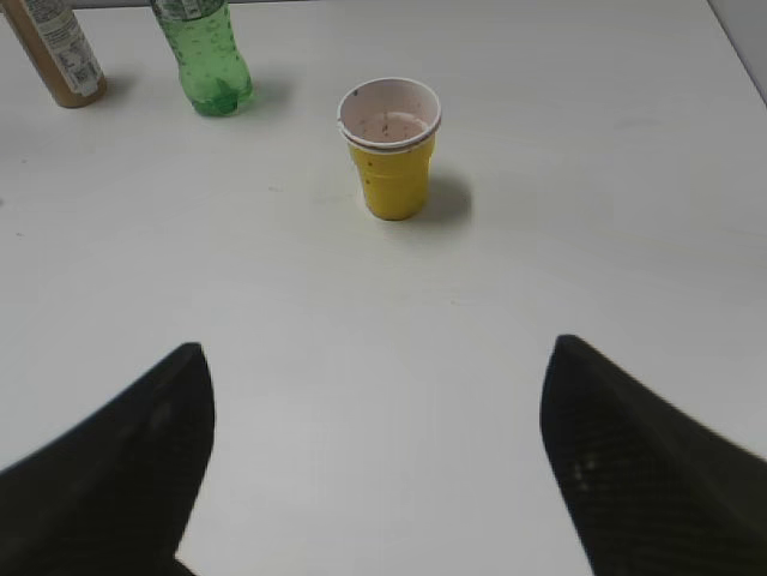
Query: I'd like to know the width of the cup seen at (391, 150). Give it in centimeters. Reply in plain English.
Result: A grasp on the cup seen at (391, 150) requires a jaw opening of about 5.8 centimeters.
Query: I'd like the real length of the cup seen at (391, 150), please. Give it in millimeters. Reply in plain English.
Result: The estimate for the length of the cup seen at (391, 150) is 96 millimeters.
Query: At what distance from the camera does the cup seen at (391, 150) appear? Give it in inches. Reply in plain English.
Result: Seen from the camera, the cup seen at (391, 150) lies at a depth of 14.7 inches.
